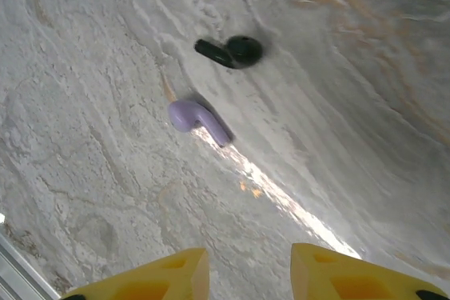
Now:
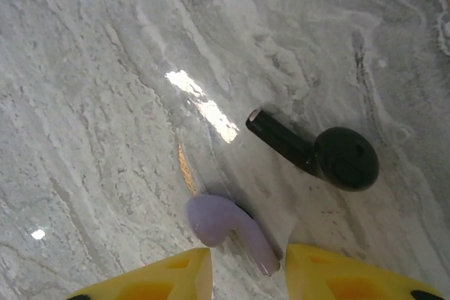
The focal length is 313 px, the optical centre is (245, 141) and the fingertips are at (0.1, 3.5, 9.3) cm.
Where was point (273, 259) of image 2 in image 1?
[226, 138]
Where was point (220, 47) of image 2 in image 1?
[177, 11]
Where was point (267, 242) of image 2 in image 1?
[220, 126]
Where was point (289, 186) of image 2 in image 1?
[226, 85]
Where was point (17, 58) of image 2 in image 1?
[69, 49]
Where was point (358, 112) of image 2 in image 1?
[251, 28]
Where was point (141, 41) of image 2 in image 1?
[137, 19]
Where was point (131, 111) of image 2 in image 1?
[134, 63]
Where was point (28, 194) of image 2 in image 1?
[75, 143]
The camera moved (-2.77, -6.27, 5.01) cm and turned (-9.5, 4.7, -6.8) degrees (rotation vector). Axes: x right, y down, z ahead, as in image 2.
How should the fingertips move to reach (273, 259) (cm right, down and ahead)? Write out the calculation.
Same point in image 1: (226, 138)
Lens distortion: small
With the camera's turn undone = (226, 138) rotated by (9.5, -4.7, 6.8) degrees = (203, 82)
Disparity in y = 82 - 259 = -177 px
Pixels from centre = 82 - 141 = -59 px
Depth = (focal length * move down - pixels from centre * move ahead) / disparity = (313 * (-6.27) - (-59) * 5.01) / (-177) = (-1962.51 - (-295.59)) / (-177) = -1666.92 / (-177) = 9.4 cm
Right of the camera = (x - centre x) * depth / focal length = (273 - 245) * 9.4 / 313 = 0.8 cm
Down from the camera = (y - centre y) * depth / focal length = (259 - 141) * 9.4 / 313 = 3.5 cm
Offset = (right, down, depth) - fingertips = (0.8, 3.5, 9.4) - (0.1, 3.5, 9.3) = (0.7, 0.0, 0.1) cm
Would the fingertips close on that exact spot? yes
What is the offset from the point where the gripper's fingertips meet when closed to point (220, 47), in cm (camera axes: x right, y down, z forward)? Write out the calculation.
Same point in image 1: (177, 11)
Lens distortion: small
With the camera's turn undone = (177, 11) rotated by (9.5, -4.7, 6.8) degrees = (163, -68)
Disparity in y = -68 - 47 = -115 px
Pixels from centre = -68 - 141 = -209 px
Depth = (focal length * move down - pixels from centre * move ahead) / disparity = (313 * (-6.27) - (-209) * 5.01) / (-115) = (-1962.51 - (-1047.09)) / (-115) = -915.42 / (-115) = 8.0 cm
Right of the camera = (x - centre x) * depth / focal length = (220 - 245) * 8.0 / 313 = -0.6 cm
Down from the camera = (y - centre y) * depth / focal length = (47 - 141) * 8.0 / 313 = -2.4 cm
Offset = (right, down, depth) - fingertips = (-0.6, -2.4, 8.0) - (0.1, 3.5, 9.3) = (-0.7, -5.9, -1.3) cm
Would the fingertips close on that exact spot? no
